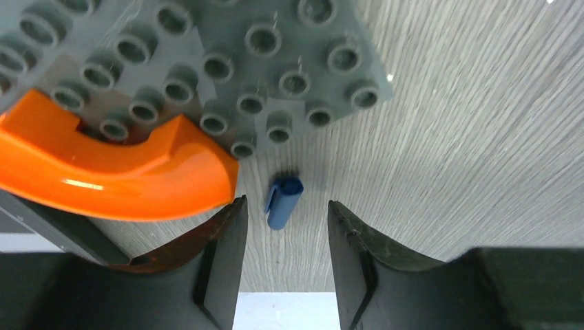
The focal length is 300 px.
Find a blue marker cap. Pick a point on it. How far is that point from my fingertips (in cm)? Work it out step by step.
Where the fingertips would meet: at (286, 202), depth ~ 14.9 cm
Blue marker cap: at (286, 190), depth ~ 14.3 cm
Forward = object depth - fingertip depth = 14.3 - 14.9 = -0.6 cm
Right of the fingertips ~ 0.0 cm
Down from the fingertips ~ -0.6 cm
Straight-line distance = sqrt(forward**2 + right**2 + down**2) = sqrt((-0.6)**2 + 0.0**2 + (-0.6)**2) = 0.8 cm
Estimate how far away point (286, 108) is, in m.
0.10
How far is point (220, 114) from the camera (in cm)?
10.0
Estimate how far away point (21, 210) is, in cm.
13.7
